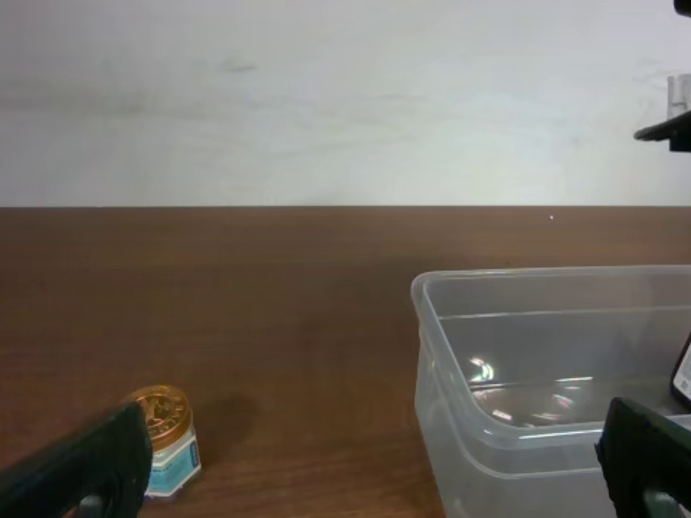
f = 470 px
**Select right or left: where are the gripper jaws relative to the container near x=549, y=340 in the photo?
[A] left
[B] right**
A

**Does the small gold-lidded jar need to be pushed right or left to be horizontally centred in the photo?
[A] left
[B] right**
B

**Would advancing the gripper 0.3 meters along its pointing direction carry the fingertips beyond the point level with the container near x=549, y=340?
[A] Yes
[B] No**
A

